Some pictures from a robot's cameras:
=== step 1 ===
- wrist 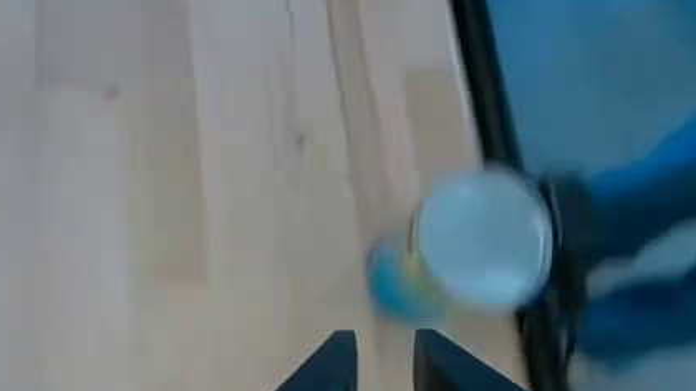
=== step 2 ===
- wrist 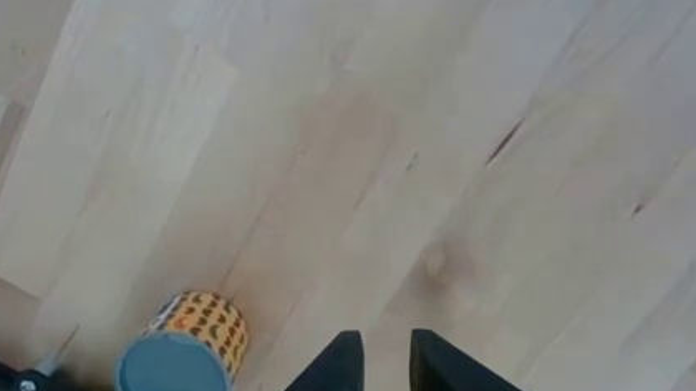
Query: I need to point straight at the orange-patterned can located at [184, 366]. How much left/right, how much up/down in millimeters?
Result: 91 left, 98 down
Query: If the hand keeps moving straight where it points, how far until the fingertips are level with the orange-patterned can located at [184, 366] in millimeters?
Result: 159
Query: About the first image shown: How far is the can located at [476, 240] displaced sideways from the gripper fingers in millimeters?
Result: 56 right
